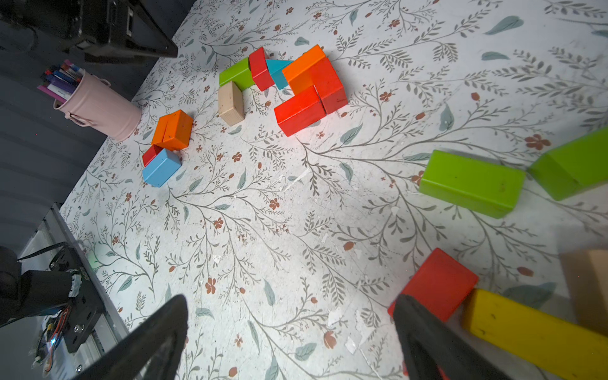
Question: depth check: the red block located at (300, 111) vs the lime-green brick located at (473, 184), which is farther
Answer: Probably the red block.

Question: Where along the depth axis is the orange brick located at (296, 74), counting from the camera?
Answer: It's 294 mm away.

